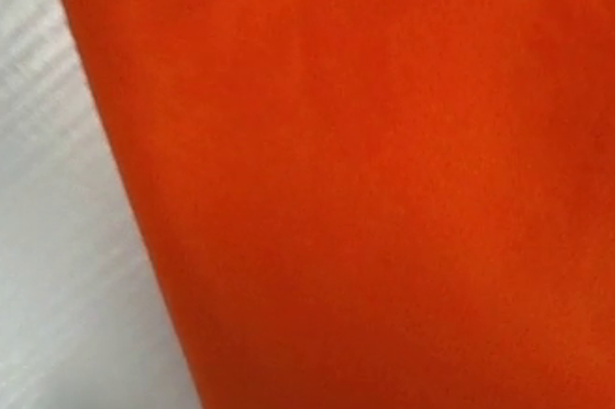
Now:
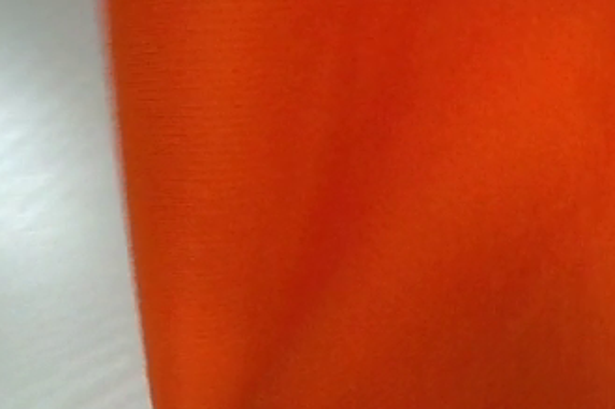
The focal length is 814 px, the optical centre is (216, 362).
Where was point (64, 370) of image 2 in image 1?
out of view
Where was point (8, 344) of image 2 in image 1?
out of view
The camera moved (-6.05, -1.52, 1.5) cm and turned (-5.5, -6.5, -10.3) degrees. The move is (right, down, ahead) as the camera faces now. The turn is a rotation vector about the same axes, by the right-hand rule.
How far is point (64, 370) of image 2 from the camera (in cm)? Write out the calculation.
In image 1: out of view, so can't triangulate
Depth by eye ≈ 17.3 cm
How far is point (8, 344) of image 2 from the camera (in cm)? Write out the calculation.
In image 1: out of view, so can't triangulate
Depth by eye ≈ 17.3 cm
